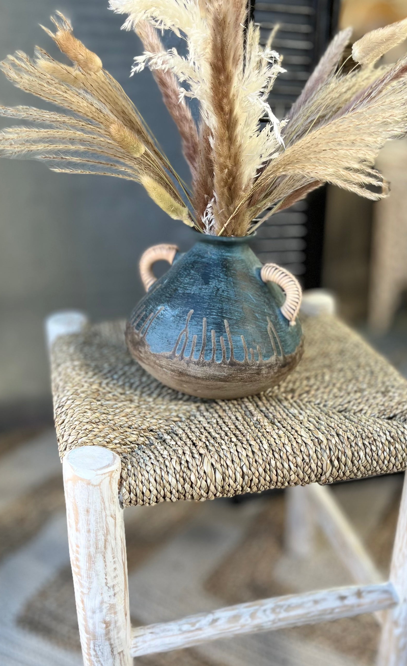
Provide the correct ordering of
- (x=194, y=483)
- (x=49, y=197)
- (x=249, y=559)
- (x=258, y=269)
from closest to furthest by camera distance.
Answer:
(x=194, y=483) < (x=258, y=269) < (x=249, y=559) < (x=49, y=197)

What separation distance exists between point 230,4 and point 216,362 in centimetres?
30

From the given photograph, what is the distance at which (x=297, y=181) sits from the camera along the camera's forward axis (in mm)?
628

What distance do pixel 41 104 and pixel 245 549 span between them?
2.87 feet

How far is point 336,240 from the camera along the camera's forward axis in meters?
2.20

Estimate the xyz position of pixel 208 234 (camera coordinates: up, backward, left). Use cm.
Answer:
(10, -63, -1)

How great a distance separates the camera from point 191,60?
562mm

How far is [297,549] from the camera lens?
1.03 meters

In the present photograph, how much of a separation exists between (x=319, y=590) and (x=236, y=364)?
288 mm

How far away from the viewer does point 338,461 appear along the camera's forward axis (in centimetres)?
57

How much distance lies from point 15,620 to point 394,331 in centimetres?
149

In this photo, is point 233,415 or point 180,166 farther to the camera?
point 180,166

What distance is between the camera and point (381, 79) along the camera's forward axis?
1.98 ft

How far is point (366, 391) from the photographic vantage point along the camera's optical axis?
2.19 ft

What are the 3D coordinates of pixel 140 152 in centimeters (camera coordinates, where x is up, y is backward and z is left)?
(16, -59, 6)

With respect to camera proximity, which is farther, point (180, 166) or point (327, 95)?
point (180, 166)

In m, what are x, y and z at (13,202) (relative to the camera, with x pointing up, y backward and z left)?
(0.26, -1.29, 0.37)

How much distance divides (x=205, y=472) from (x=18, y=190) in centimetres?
91

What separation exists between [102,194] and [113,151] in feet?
2.35

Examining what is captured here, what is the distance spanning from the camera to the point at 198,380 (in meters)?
0.62

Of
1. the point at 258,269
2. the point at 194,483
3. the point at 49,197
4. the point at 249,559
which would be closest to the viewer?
the point at 194,483

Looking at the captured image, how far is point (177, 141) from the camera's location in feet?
3.88

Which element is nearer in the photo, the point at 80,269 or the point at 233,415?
the point at 233,415
